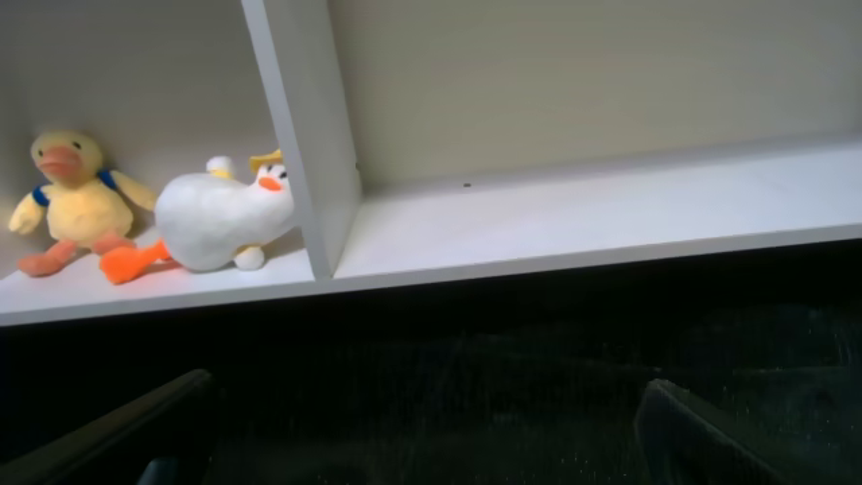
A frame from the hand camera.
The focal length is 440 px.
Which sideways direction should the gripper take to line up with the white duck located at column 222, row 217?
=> Left.
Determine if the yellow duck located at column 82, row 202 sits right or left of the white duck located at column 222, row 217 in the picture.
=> Left.
